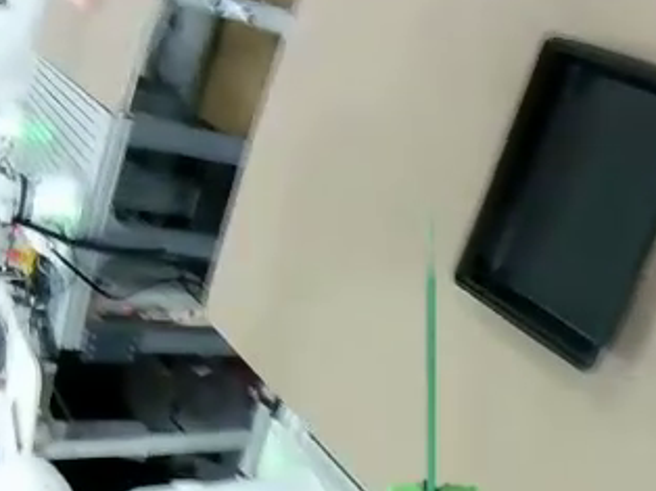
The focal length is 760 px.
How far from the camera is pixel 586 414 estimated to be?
0.460 m

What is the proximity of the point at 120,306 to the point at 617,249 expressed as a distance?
1.922 meters

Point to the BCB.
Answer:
[431, 354]

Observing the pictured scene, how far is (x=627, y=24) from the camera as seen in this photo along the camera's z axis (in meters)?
0.468

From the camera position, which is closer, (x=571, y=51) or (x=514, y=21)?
(x=571, y=51)

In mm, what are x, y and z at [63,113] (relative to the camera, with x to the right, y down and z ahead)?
(-742, -377, 1994)

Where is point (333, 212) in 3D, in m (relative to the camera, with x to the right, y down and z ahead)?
(0.004, -0.032, 0.704)

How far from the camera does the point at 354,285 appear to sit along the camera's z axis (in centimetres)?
66.6

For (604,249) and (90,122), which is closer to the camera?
(604,249)

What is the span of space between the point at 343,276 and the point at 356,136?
0.427 feet

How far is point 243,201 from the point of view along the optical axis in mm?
843

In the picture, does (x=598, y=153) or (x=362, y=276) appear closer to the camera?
(x=598, y=153)

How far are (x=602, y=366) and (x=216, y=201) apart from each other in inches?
70.88

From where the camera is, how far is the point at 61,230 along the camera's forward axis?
1.753 meters

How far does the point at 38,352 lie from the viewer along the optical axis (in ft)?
5.990

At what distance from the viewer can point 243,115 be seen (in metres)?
1.927

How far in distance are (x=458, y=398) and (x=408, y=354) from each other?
6.6cm

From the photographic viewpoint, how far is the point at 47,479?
0.756 meters
